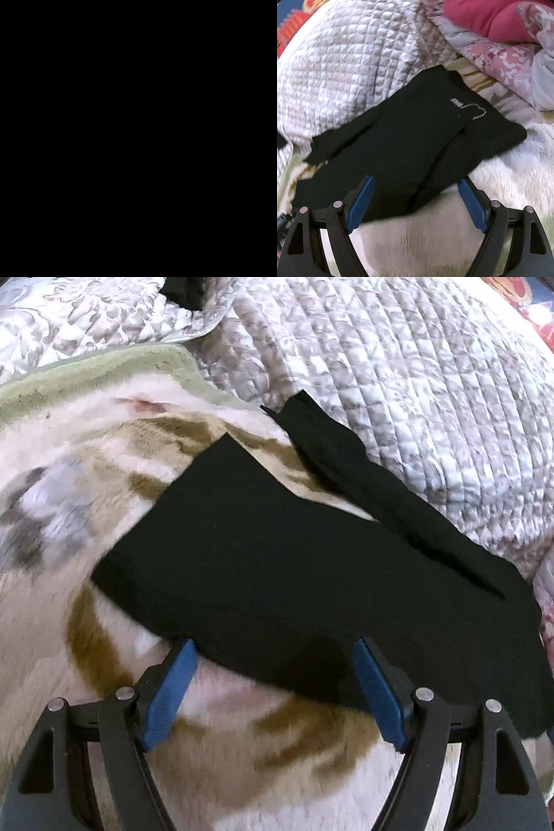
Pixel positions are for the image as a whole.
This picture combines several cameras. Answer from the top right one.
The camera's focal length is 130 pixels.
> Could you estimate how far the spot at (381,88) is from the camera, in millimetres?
About 412 mm from the camera.
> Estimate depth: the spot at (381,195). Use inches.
That's 6 in.
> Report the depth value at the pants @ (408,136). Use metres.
Close to 0.19 m.
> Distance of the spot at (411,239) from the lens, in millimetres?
104 mm.
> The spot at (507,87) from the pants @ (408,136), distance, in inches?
Just about 8 in.
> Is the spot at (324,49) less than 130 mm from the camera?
No
